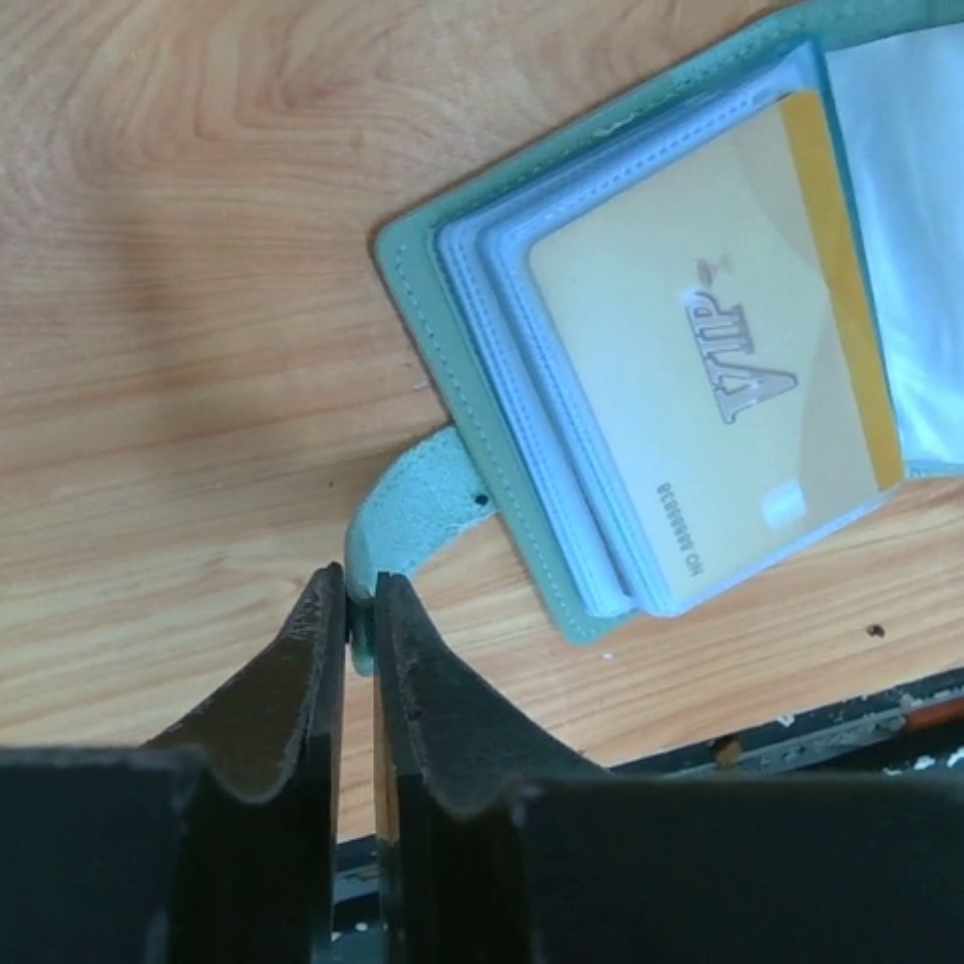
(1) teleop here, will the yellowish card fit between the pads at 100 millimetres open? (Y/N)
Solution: Y
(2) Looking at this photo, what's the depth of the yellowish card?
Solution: 152 millimetres
